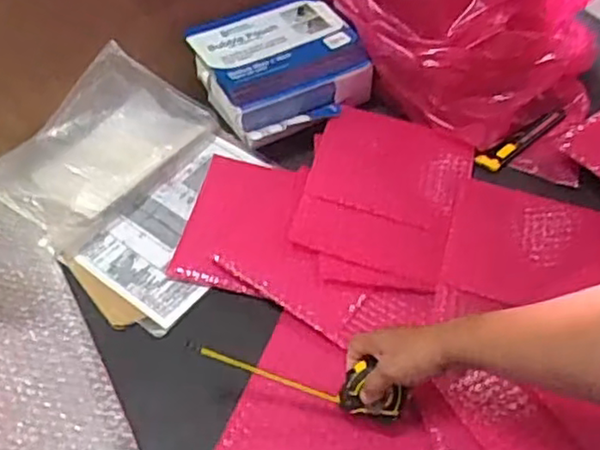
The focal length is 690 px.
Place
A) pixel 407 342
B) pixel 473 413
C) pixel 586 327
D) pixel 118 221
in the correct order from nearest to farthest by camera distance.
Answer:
pixel 586 327, pixel 407 342, pixel 473 413, pixel 118 221

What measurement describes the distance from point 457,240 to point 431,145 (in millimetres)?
157

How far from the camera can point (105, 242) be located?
2.847ft

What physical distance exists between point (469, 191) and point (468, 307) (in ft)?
0.577

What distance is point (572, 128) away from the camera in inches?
37.54

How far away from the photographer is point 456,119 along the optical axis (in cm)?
93.7

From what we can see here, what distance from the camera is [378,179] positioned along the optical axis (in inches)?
35.32

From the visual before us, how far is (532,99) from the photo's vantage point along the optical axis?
3.149ft

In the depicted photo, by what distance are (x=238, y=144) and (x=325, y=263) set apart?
10.67 inches

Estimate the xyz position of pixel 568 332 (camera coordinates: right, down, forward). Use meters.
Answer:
(0.198, 0.079, 0.525)

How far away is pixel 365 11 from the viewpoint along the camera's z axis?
909 millimetres

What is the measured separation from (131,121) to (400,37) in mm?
382

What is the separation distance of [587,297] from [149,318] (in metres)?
0.484

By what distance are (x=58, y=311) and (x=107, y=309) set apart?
57mm

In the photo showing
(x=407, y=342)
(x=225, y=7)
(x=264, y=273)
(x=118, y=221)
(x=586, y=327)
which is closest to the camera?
(x=586, y=327)

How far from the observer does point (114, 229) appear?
0.877 meters

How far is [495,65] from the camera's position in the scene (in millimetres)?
908

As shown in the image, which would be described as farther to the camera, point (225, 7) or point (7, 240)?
point (225, 7)

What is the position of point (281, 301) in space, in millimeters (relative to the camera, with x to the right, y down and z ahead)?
(-21, 87, 785)

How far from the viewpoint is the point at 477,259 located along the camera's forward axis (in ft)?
2.776

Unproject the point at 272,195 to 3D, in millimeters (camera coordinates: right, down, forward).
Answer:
(-35, -38, 882)

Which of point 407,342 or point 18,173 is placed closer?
point 407,342

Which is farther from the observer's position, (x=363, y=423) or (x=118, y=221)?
(x=118, y=221)
